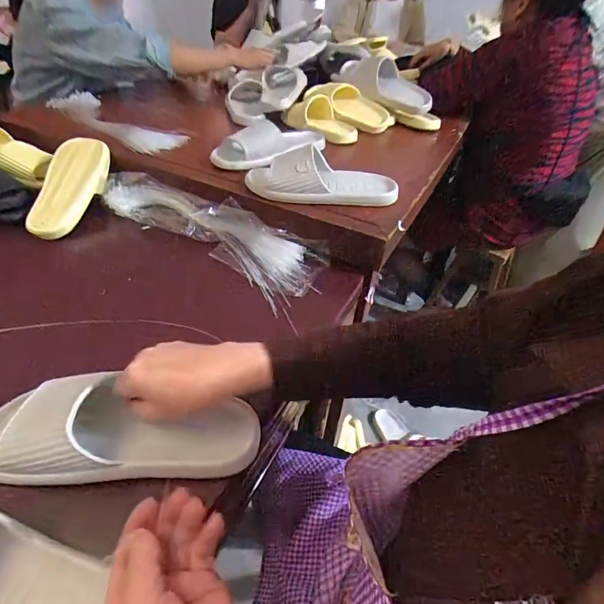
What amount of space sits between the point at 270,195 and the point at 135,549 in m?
0.516

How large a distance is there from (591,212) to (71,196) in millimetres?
1551

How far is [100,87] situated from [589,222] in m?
1.619

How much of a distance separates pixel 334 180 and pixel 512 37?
2.125 feet

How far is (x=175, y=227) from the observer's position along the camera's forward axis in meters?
0.663

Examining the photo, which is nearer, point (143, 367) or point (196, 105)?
point (143, 367)

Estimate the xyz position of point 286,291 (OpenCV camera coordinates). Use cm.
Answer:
(-2.4, -1.6, 57.5)

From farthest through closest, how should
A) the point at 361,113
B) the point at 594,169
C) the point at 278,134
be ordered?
the point at 594,169
the point at 361,113
the point at 278,134

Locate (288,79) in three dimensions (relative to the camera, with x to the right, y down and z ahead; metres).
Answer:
(-0.037, -0.612, 1.023)

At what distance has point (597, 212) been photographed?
50.84 inches

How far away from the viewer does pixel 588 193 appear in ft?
4.011

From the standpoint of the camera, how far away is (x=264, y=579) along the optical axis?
55.3cm

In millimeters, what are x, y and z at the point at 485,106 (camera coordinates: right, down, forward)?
(467, -498, 950)

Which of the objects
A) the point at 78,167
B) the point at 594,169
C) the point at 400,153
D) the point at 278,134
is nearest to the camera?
the point at 78,167

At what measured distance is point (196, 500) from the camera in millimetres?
270

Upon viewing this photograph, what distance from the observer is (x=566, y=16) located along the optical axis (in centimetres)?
91.6

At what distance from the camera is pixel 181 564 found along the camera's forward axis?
0.866ft

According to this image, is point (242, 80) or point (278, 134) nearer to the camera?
point (278, 134)

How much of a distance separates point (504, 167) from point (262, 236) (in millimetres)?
814

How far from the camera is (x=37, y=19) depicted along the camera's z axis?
873mm

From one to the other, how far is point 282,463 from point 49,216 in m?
0.594

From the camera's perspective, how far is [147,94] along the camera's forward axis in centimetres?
101.6

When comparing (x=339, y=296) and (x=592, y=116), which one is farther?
(x=592, y=116)
